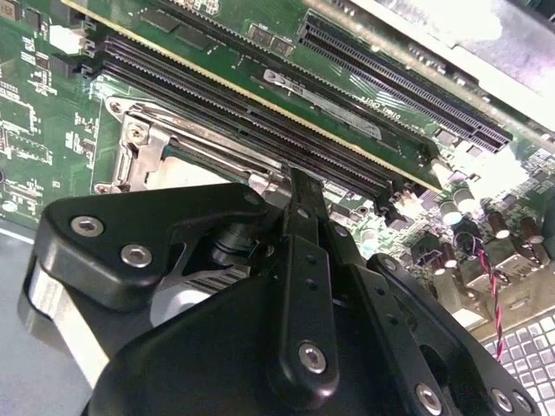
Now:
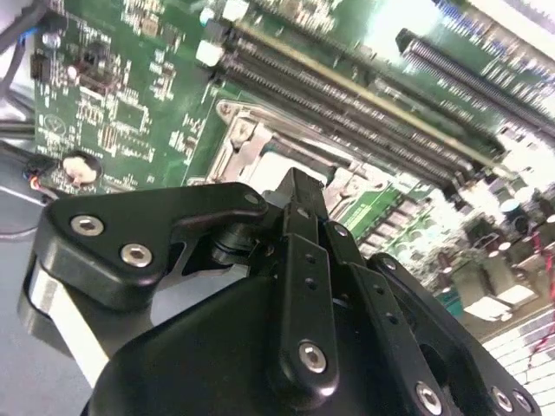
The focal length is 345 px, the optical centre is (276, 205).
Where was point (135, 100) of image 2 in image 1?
[16, 95]
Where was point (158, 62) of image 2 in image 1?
[29, 51]
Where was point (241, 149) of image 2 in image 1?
[140, 152]
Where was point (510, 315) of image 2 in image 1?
hidden
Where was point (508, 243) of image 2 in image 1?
[454, 261]
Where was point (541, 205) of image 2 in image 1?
[490, 219]
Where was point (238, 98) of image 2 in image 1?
[128, 94]
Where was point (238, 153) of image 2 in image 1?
[138, 157]
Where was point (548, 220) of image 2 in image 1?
[498, 236]
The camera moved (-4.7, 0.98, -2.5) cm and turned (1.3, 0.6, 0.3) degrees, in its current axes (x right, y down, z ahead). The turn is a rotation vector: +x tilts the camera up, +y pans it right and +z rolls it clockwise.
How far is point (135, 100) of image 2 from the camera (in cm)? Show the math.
Match in image 1: (16, 95)
Lens distortion: small
With the camera's turn undone = (16, 95) rotated by (-1.3, -0.6, -0.3) degrees = (12, 104)
Shift in x = 12 − 135 = -123 px
Pixels from centre = 12 − 276 = -264 px
Depth = (focal length × move right − pixels from centre × move ahead) / shift = (345 × (-4.7) − (-264) × (-2.5)) / (-123) = (-1621.5 − 660) / (-123) = -2281.5 / (-123) = 18.5 cm
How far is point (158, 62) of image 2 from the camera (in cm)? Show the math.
Match in image 1: (29, 51)
Lens distortion: small
With the camera's turn undone = (29, 51) rotated by (-1.3, -0.6, -0.3) degrees = (25, 60)
Shift in x = 25 − 158 = -133 px
Pixels from centre = 25 − 276 = -251 px
Depth = (focal length × move right − pixels from centre × move ahead) / shift = (345 × (-4.7) − (-251) × (-2.5)) / (-133) = (-1621.5 − 627.5) / (-133) = -2249 / (-133) = 16.9 cm
